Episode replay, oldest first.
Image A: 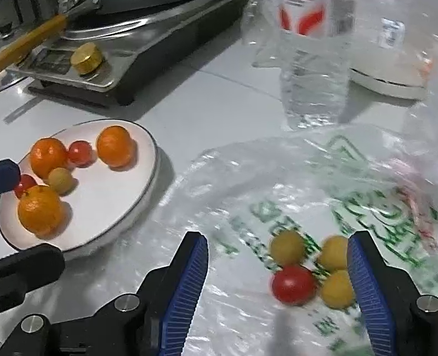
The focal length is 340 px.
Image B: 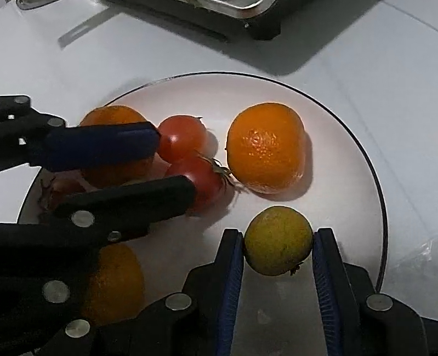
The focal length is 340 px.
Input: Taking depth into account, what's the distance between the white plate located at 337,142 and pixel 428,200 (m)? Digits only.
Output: 0.059
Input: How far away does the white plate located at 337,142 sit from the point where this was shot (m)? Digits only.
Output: 0.144
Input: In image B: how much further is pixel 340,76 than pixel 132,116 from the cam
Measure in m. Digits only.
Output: 0.040
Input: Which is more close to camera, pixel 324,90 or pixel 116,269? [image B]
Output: pixel 116,269
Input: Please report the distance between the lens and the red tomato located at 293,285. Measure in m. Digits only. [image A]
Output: 0.205
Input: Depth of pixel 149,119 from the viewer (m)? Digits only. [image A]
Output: 0.409
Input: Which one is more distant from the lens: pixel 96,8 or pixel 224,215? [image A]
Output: pixel 96,8
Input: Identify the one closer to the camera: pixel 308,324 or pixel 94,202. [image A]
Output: pixel 308,324
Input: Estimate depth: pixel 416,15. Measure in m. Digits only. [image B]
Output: 0.231
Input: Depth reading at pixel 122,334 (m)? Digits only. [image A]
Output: 0.072
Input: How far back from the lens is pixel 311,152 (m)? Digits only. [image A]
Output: 0.274
